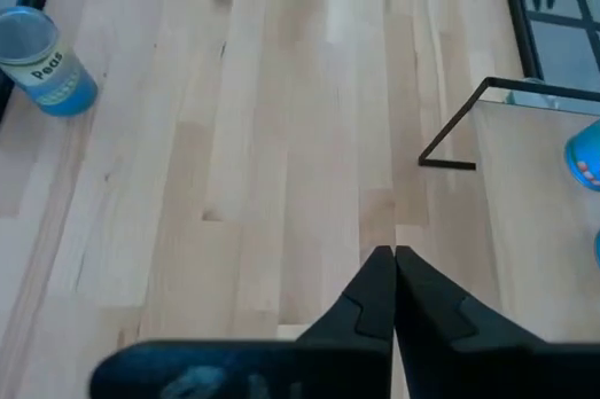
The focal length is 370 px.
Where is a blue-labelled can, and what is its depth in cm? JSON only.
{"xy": [25, 47], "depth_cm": 36.5}
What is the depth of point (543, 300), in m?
0.33
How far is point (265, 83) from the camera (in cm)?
51.7
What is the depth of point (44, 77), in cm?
38.5
